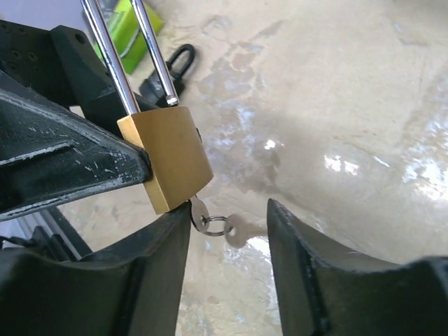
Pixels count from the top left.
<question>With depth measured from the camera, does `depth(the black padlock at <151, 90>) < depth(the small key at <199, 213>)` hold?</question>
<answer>No.</answer>
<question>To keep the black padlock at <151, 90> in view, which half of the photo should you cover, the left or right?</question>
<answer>Right.</answer>
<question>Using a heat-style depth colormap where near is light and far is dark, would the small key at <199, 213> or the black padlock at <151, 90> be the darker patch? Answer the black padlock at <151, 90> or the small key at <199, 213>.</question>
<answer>The black padlock.</answer>
